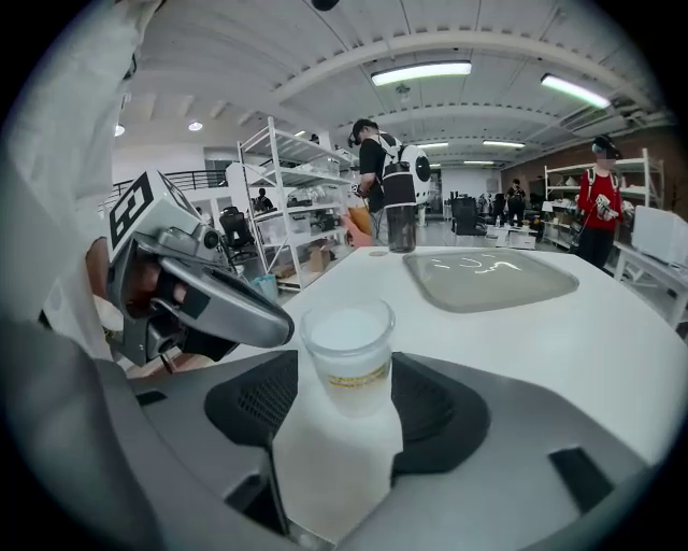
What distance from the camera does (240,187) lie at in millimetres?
5871

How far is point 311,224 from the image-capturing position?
2232mm

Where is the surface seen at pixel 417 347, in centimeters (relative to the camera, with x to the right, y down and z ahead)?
(8.3, 8.1, 16.2)

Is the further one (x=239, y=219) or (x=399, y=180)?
(x=239, y=219)

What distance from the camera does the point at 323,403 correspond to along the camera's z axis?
0.401 feet

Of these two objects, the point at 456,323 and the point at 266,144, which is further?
the point at 266,144

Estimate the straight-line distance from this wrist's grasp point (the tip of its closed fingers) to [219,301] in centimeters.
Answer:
8.1

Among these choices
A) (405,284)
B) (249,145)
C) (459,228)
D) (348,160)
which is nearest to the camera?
(405,284)

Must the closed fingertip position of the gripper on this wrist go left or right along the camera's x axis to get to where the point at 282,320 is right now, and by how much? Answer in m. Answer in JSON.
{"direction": "left", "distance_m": 0.036}

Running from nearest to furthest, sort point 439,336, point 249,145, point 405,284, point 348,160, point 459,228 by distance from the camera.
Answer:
point 439,336 → point 405,284 → point 249,145 → point 459,228 → point 348,160

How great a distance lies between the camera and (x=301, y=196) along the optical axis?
85.71 inches

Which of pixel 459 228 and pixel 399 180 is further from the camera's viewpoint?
pixel 459 228

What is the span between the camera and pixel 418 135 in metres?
3.46

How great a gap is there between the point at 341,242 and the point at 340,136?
8.691ft

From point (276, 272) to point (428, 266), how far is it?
6.542 feet

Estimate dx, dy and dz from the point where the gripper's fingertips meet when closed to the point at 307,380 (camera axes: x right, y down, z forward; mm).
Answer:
(-28, 55, 40)

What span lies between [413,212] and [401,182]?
9.1 cm

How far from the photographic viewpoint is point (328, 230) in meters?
2.56

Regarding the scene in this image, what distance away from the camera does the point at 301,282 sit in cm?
185.5

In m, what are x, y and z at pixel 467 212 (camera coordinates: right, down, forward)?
(2.214, -1.087, 2.378)

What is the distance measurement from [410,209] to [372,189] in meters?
0.99

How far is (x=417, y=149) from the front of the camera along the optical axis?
0.92 meters

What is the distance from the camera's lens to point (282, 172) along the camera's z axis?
149.5 cm

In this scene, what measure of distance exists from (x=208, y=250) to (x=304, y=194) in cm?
230.3

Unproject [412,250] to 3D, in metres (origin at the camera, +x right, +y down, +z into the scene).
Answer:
(0.211, -0.071, 0.466)

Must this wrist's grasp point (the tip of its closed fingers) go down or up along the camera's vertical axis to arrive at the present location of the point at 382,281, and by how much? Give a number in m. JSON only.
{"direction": "up", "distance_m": 0.038}

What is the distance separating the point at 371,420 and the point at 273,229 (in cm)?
209.0
